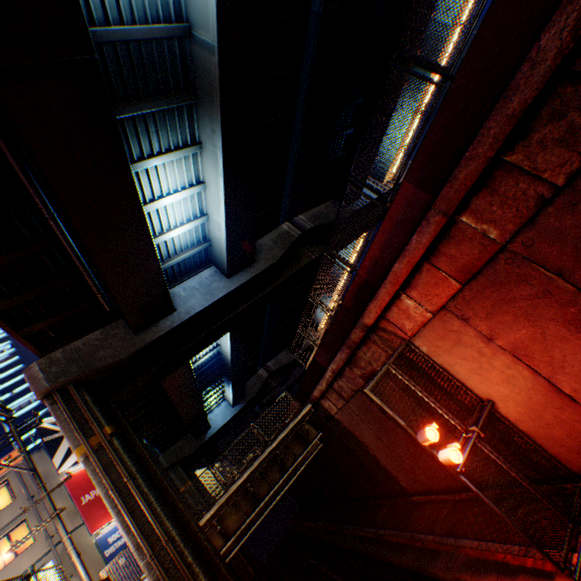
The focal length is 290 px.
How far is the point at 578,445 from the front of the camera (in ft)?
20.8

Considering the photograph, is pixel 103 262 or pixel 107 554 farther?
pixel 107 554

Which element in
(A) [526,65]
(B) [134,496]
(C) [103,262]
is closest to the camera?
(A) [526,65]

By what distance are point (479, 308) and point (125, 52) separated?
1141 centimetres

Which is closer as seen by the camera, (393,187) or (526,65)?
(526,65)

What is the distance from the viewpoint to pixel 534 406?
21.6 ft

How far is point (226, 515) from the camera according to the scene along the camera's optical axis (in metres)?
14.0

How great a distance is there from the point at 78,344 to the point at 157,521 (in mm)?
8027

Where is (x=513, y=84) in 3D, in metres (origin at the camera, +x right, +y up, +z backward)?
(3.10, 2.86, -4.05)

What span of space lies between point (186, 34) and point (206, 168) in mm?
4293

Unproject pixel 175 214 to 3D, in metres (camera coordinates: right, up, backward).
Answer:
(-5.13, 3.38, -12.97)

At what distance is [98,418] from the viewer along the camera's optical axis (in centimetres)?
1187

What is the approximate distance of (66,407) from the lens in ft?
38.7

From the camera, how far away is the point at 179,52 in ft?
29.6

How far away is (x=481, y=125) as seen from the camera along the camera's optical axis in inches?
189

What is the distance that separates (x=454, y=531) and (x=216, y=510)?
927 cm

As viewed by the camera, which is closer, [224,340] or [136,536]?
[136,536]

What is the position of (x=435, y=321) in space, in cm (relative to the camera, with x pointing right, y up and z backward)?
(365, -79, -733)

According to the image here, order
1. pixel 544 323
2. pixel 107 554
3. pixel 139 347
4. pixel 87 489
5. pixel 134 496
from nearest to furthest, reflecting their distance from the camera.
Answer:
pixel 544 323 < pixel 134 496 < pixel 139 347 < pixel 107 554 < pixel 87 489

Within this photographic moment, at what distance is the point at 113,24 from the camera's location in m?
7.54

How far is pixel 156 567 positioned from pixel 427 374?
1066 cm

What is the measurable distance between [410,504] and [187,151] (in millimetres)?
17660

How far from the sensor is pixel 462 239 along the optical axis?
18.9 feet
